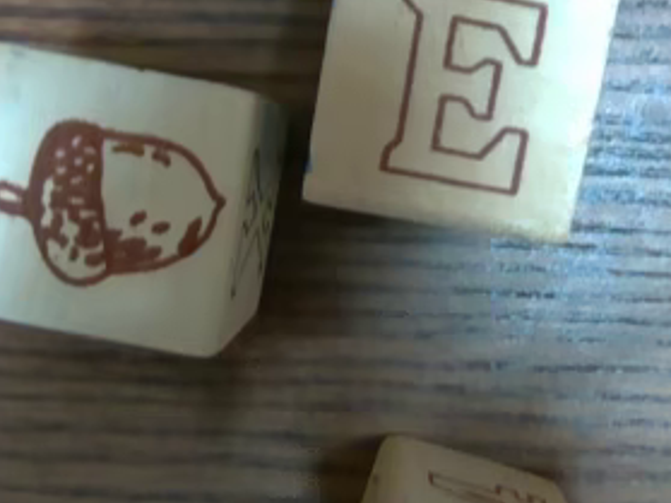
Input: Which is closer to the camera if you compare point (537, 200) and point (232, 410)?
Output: point (537, 200)
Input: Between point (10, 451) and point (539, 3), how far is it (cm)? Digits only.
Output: 10.2
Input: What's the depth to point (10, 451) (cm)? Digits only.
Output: 12.6
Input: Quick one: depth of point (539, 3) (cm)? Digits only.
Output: 8.3
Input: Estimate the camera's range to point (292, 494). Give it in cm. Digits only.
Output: 12.3
